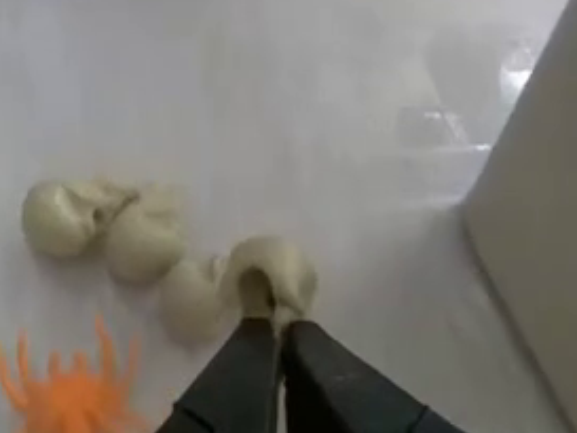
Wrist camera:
Depth reading at the orange spider at [66, 402]? In m, please. No need to be exact.
Around 0.12 m.
Work out how far the surface at [24, 281] is from the camera's viewpoint. In m, please. No need to be exact.
Around 0.14 m.
Depth reading at the surface at [206, 134]? In m, please. No need to be exact.
Around 0.17 m.
I'd like the distance from the camera to the surface at [125, 49]. In m, please. No need to be exact.
Around 0.19 m.
What's the distance from my viewpoint to the surface at [421, 159]? In m, please. No need to be exact.
Around 0.19 m.
Would you say the surface at [165, 24] lies more than 0.35 m from where the camera is? Reply YES or NO.
NO.
From this vantage point, how far off is the surface at [430, 7]? In m, please. No need to be exact.
Around 0.23 m.
Determine the distance from the surface at [206, 134] to the orange spider at [66, 402]. In m, please. No need to be exact.
Around 0.08 m.
